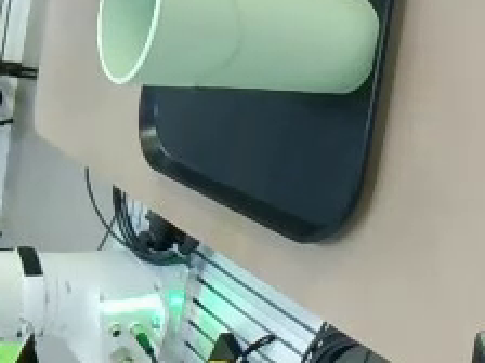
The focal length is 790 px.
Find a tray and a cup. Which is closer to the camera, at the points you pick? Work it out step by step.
Tray: pixel (280, 156), depth ~ 56.9 cm
Cup: pixel (193, 16), depth ~ 40.5 cm
Comparison: 40.5 < 56.9
Answer: cup
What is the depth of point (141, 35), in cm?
46.2
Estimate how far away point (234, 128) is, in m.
0.630
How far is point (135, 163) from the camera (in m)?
0.797
